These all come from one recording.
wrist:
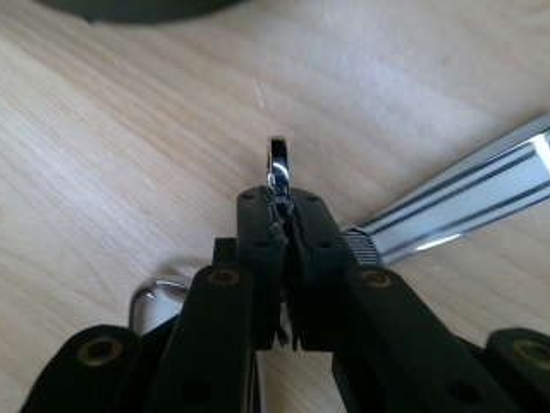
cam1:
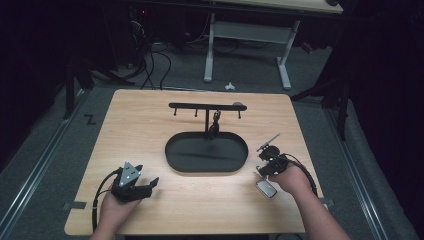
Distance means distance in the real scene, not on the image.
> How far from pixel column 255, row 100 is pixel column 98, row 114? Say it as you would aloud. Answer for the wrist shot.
Five centimetres
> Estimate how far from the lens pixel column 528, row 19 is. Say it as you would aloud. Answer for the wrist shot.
Twelve centimetres
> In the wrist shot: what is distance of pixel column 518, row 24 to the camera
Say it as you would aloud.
Twelve centimetres
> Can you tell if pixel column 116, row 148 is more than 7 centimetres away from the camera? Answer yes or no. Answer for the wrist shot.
Yes
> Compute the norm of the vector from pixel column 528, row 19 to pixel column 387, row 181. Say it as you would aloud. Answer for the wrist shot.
Six centimetres
